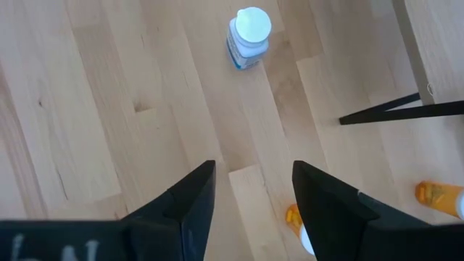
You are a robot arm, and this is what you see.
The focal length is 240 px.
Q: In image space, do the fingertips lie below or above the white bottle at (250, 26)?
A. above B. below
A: B
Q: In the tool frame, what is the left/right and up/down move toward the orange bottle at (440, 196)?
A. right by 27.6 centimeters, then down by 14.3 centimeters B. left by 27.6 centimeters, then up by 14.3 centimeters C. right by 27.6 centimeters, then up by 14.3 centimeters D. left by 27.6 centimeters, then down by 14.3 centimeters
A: A
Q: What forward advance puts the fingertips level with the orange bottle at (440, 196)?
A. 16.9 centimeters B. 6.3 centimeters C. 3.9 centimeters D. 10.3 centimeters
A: A
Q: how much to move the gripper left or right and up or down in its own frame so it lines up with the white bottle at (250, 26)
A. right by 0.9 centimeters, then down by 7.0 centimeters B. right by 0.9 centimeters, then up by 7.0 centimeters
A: B
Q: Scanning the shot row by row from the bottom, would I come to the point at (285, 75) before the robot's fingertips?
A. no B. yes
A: A
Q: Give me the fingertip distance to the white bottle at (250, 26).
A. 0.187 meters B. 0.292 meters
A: A
